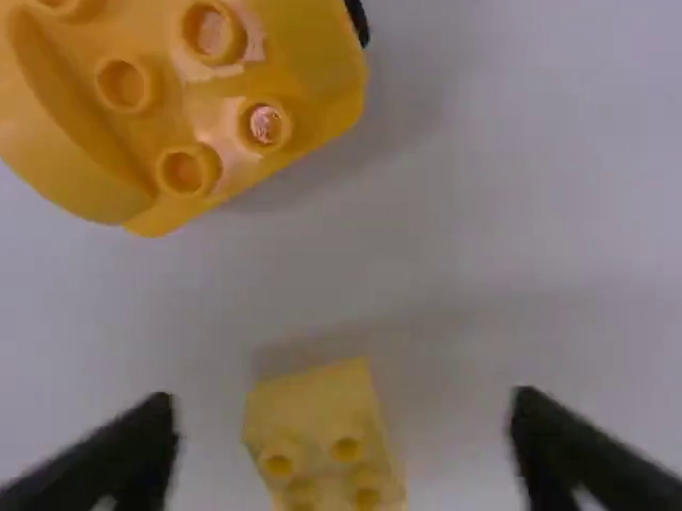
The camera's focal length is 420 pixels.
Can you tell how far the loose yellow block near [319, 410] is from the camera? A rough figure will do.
10 cm

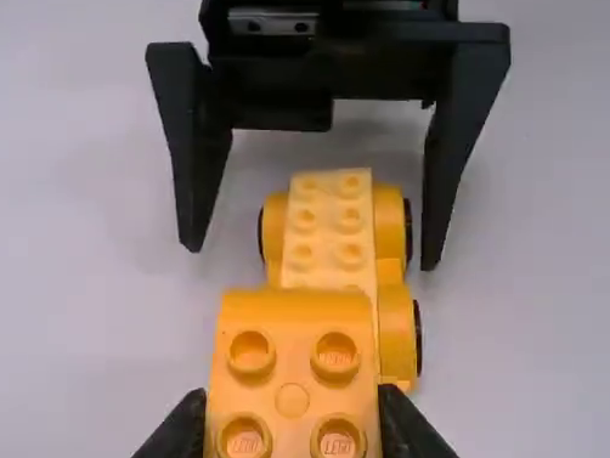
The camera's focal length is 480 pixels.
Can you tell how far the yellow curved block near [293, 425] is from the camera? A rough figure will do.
8 cm

